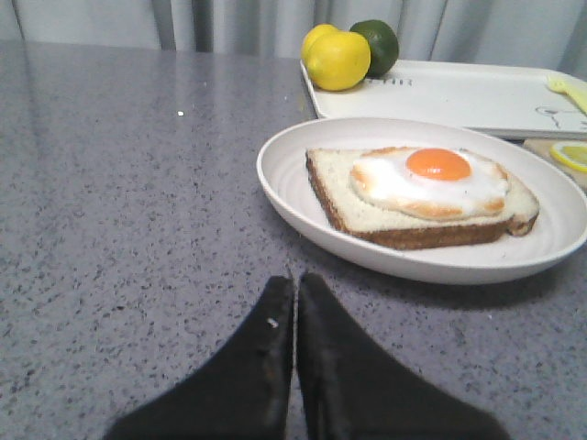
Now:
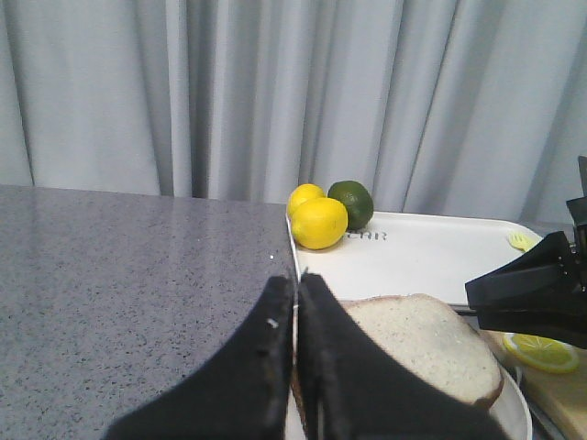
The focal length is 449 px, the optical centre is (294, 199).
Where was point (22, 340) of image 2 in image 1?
[18, 158]
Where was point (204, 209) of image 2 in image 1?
[210, 63]
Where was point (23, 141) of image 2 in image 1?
out of view
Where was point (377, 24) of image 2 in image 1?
out of view
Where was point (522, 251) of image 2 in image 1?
[562, 94]
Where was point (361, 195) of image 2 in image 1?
[386, 33]
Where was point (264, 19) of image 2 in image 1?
out of view
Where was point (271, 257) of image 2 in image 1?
[286, 98]
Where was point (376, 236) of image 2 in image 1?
[401, 82]
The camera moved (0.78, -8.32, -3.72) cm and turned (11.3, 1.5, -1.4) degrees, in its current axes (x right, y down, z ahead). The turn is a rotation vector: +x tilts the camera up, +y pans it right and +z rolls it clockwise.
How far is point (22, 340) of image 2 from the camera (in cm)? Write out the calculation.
Same point in image 1: (18, 158)
Lens distortion: small
Without the rotation = (18, 158) rotated by (-11.3, -1.5, 1.4) degrees = (2, 240)
Parallax in y = 240 − 340 = -100 px
Pixels from centre = 240 − 199 = 41 px
Depth = (focal length × move down − pixels from centre × move ahead) ÷ parallax = (449 × (-8.32) − 41 × (-3.72)) ÷ (-100) = (-3735.68 − (-152.52)) ÷ (-100) = -3583.16 ÷ (-100) = 35.8 cm
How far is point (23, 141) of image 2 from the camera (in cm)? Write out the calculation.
Same point in image 1: out of view, so can't triangulate
Estimated depth ≈ 69.1 cm
